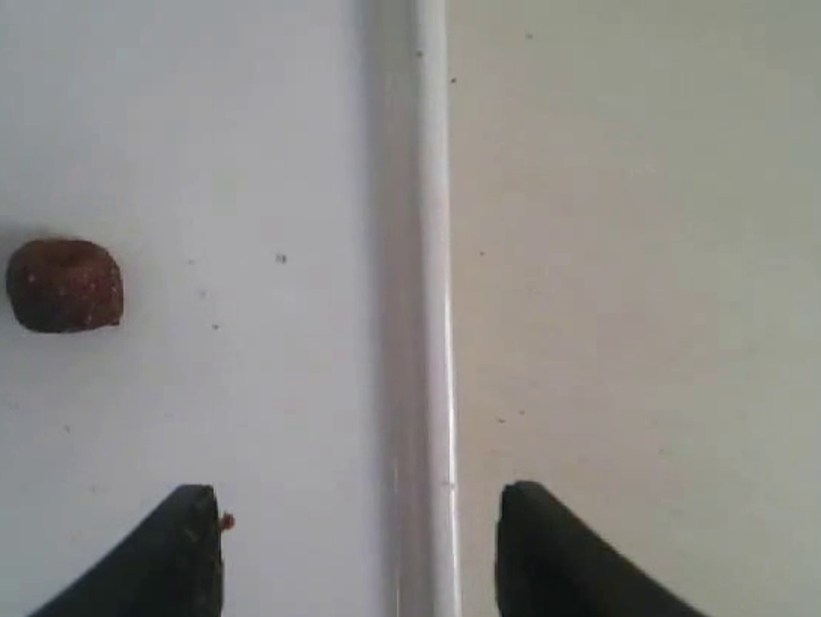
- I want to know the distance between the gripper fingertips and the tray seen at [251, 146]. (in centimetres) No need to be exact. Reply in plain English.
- From the end effector fingertips to the tray seen at [251, 146] it is 11cm.
